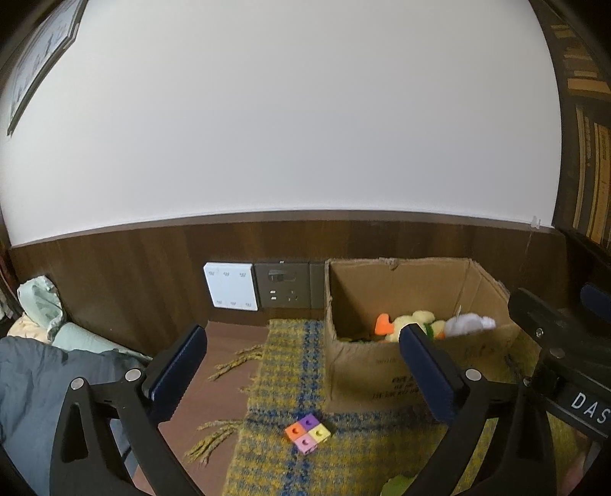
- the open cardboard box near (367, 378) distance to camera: 20.8 centimeters
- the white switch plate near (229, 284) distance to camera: 37.9 centimeters
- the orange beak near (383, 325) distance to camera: 32.7 centimeters
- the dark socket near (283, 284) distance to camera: 37.3 centimeters
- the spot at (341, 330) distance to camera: 36.9 centimeters
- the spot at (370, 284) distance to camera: 32.5 centimeters
